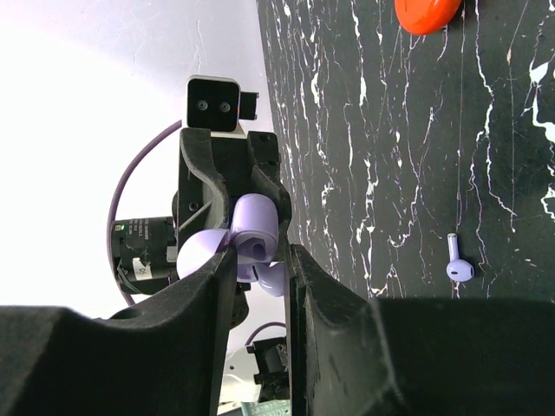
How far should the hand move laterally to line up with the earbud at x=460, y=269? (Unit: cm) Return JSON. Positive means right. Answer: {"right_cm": 13.2}
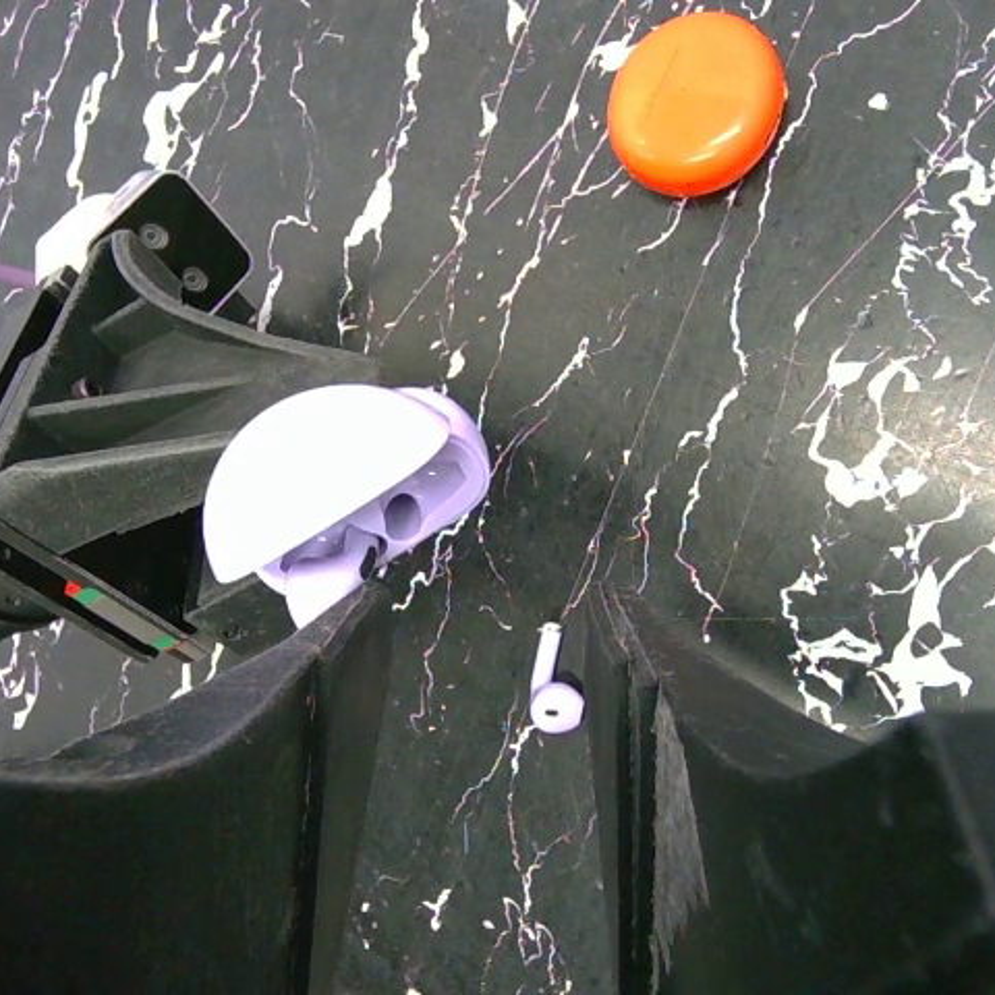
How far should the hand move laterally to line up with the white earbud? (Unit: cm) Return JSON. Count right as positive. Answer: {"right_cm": 1.6}
